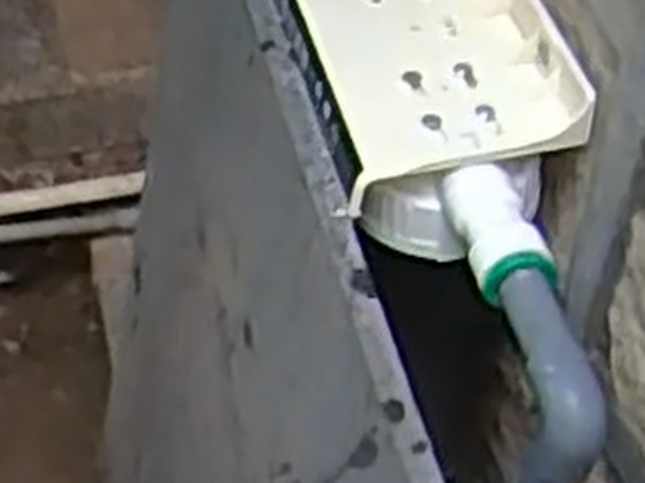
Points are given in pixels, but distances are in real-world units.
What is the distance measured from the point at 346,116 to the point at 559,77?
0.116 meters

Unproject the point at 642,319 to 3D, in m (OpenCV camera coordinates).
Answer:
(0.165, 0.040, 0.733)

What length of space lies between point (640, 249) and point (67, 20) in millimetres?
950

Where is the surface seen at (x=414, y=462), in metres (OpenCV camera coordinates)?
(0.043, 0.102, 0.660)

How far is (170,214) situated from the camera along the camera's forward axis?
42.13 inches

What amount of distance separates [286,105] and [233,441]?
0.245 meters

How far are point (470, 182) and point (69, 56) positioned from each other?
35.36 inches

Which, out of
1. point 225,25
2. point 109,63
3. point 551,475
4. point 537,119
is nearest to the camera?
point 551,475

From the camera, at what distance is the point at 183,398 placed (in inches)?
41.93

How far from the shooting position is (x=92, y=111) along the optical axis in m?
1.514

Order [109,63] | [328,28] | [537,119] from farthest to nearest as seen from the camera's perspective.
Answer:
[109,63]
[328,28]
[537,119]

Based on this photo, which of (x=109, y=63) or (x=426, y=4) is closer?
(x=426, y=4)

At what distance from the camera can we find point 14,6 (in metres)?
1.611

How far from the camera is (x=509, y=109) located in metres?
0.753

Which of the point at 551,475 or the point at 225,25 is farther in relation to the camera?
the point at 225,25

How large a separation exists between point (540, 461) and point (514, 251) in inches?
4.22

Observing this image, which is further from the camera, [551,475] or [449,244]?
[449,244]

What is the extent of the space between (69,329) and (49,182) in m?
0.200

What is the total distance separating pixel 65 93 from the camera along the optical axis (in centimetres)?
149.3

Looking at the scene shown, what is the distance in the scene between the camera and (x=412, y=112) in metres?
0.751

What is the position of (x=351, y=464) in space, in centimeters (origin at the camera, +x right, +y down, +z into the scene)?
(1.5, 11.3, 71.9)

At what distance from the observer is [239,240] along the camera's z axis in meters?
0.906

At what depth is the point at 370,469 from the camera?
69.7 centimetres
